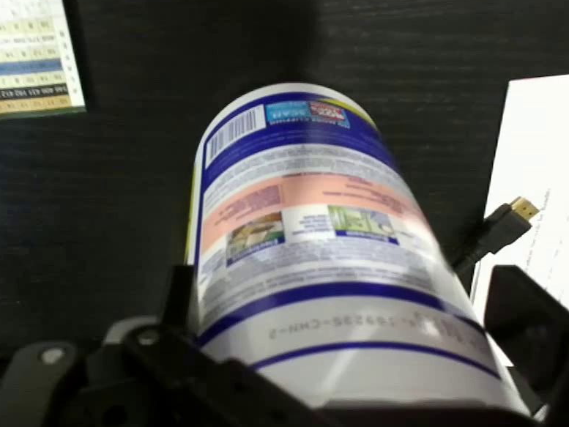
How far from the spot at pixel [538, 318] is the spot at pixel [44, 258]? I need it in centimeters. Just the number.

28.2

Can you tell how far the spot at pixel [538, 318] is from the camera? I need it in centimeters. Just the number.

13.8

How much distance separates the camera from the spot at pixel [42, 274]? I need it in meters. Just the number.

0.329

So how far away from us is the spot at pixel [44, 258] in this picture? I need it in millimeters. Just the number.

323

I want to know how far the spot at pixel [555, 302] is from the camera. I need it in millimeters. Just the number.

137

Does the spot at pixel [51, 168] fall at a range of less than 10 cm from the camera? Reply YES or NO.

NO

